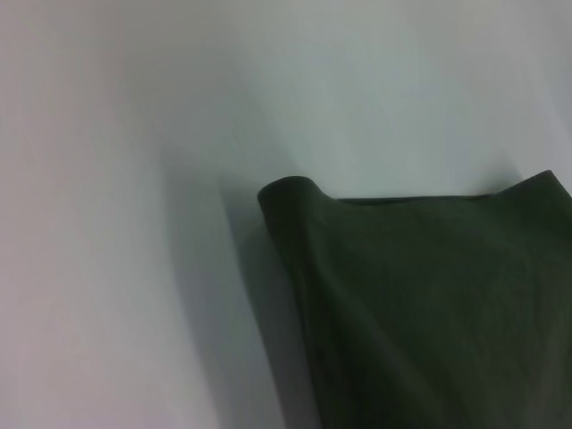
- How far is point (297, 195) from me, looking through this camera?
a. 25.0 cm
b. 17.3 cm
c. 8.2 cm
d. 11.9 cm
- a. 25.0 cm
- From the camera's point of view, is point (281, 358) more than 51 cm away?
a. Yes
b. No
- b. No
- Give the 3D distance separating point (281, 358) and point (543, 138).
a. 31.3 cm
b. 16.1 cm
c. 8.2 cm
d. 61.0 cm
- a. 31.3 cm
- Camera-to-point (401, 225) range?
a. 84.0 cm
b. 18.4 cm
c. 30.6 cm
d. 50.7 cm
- c. 30.6 cm
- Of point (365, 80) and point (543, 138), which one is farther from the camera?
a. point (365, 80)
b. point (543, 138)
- b. point (543, 138)
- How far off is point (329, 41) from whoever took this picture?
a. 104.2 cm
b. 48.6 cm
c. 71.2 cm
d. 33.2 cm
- d. 33.2 cm
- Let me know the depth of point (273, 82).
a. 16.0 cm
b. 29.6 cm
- b. 29.6 cm
